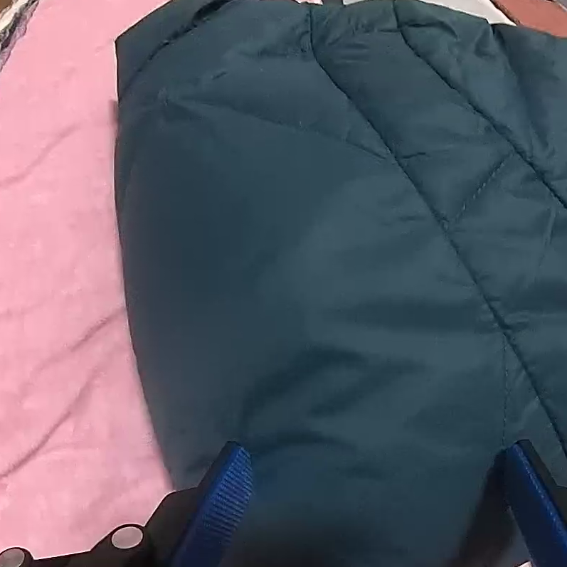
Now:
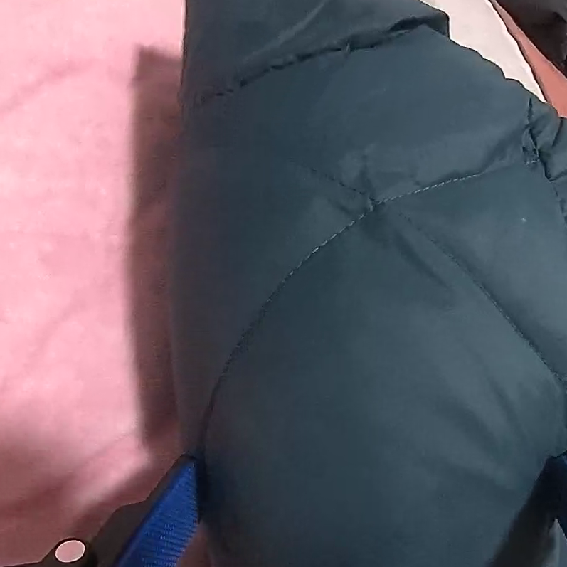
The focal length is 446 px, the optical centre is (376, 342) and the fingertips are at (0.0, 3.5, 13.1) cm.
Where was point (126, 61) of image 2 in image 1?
[105, 112]
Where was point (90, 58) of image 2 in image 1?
[81, 120]
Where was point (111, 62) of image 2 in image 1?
[95, 116]
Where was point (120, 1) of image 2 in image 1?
[93, 81]
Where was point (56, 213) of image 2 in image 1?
[76, 210]
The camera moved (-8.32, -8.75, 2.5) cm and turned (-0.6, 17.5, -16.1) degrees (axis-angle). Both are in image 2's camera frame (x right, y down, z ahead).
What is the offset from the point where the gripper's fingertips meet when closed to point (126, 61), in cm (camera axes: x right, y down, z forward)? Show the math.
In image 1: (105, 112)
Lens distortion: too large to triangulate
Estimated depth ≈ 15.0 cm
Right of the camera ≈ -11.5 cm
Down from the camera ≈ -12.9 cm
From the fingertips = (right, down, depth) − fingertips = (-11.5, -12.9, 15.0) − (0.0, 3.5, 13.1) = (-11.5, -16.4, 1.9) cm
Between the fingers? no
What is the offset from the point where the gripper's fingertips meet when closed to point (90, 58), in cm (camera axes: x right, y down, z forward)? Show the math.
In image 1: (81, 120)
Lens distortion: too large to triangulate
Estimated depth ≈ 13.6 cm
Right of the camera ≈ -12.7 cm
Down from the camera ≈ -12.6 cm
From the fingertips = (right, down, depth) − fingertips = (-12.7, -12.6, 13.6) − (0.0, 3.5, 13.1) = (-12.7, -16.1, 0.5) cm
Between the fingers? no
